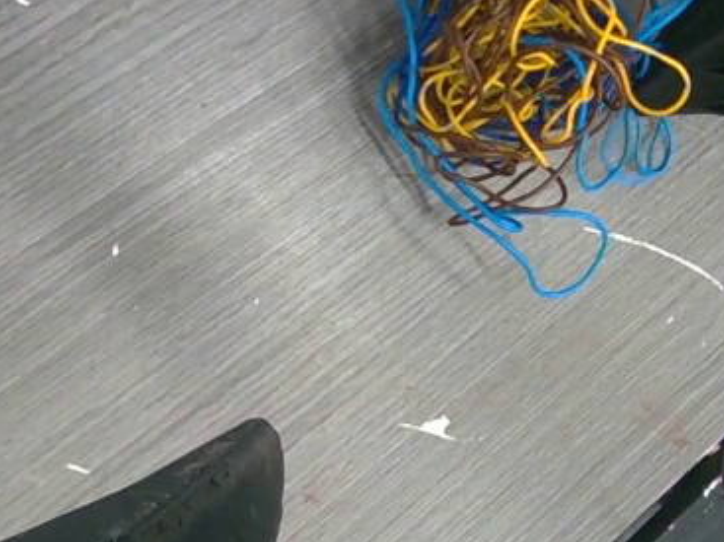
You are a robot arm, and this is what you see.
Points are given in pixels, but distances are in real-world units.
The vector from the spot at (624,379) to the spot at (354,42) has a length of 17 cm.
The estimated depth of the spot at (638,446) from the camera is 35 cm.
The spot at (48,217) is at a depth of 27 cm.
The spot at (28,286) has a depth from the camera of 27 cm.
The distance from the camera to the spot at (624,379) is 35 cm.
